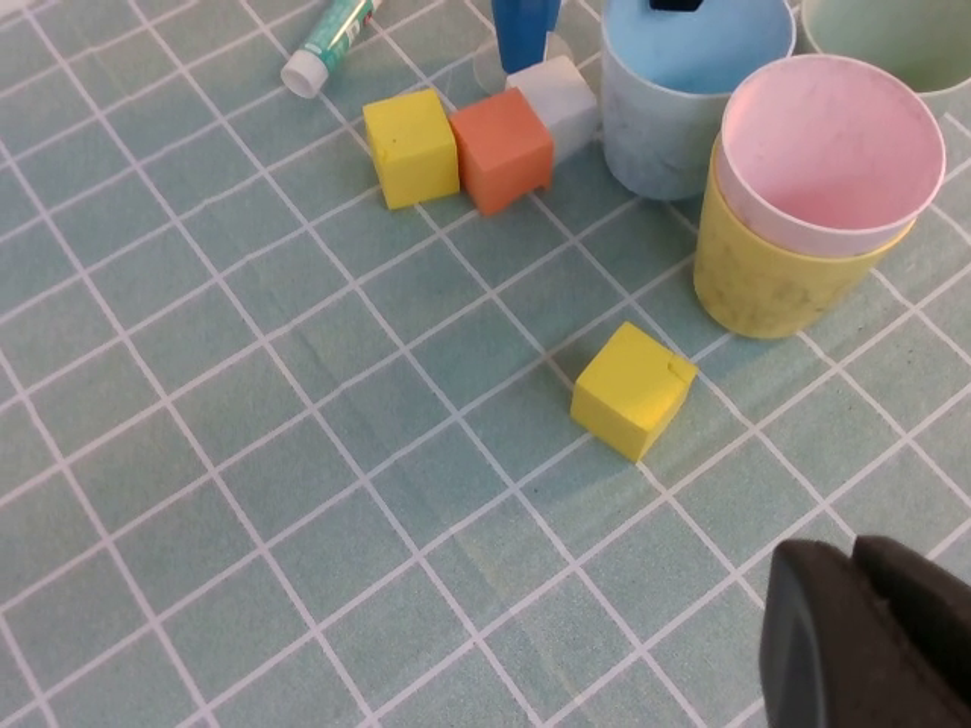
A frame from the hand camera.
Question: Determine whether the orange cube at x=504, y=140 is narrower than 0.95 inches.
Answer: no

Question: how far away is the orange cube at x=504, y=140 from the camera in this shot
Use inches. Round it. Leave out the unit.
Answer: 16

